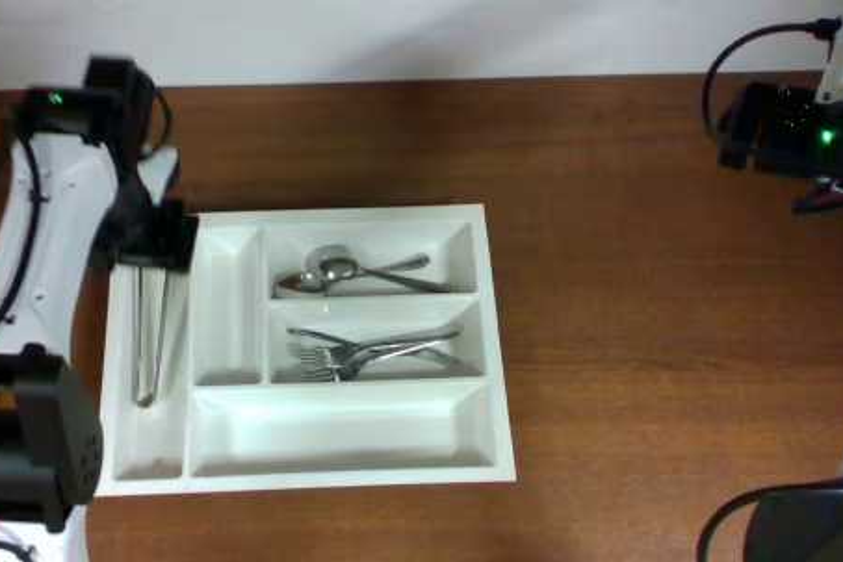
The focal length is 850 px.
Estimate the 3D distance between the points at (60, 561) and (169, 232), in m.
0.32
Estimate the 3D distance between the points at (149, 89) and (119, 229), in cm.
12.3
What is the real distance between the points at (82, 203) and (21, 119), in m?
0.09
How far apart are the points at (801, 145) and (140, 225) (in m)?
0.54
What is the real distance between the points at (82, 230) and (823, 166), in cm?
53.9
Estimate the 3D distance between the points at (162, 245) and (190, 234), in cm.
3.7
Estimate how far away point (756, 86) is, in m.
0.66
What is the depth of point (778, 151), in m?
0.65
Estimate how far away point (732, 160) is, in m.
0.68
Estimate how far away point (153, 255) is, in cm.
77.8
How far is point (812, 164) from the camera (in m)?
0.64
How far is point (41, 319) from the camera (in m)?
0.52
